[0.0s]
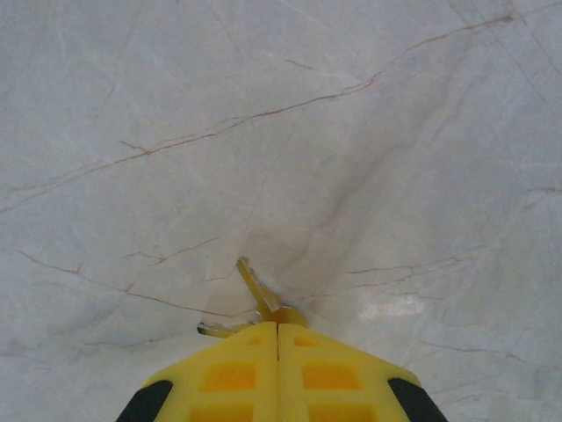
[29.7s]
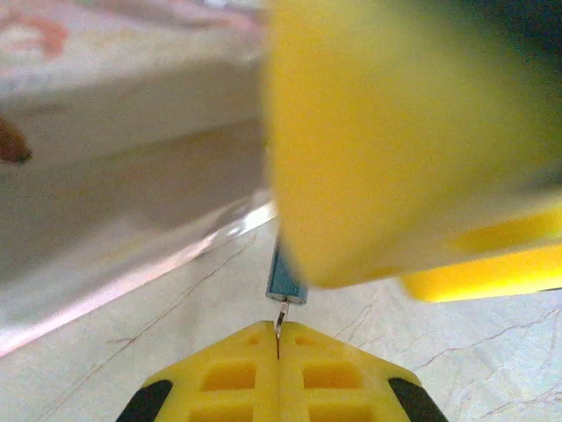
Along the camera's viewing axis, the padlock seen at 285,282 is 91 millimeters out.
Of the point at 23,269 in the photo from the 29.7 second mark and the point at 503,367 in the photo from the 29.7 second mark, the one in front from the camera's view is the point at 23,269 in the photo from the 29.7 second mark.
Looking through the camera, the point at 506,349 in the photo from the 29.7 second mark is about 145 millimeters away.
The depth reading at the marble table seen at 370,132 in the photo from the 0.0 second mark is 89 millimeters.
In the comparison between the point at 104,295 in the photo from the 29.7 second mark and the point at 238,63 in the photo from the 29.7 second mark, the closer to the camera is the point at 104,295 in the photo from the 29.7 second mark.
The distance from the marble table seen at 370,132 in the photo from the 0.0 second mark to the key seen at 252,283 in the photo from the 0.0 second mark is 52 millimeters.
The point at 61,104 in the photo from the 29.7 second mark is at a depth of 141 millimeters.
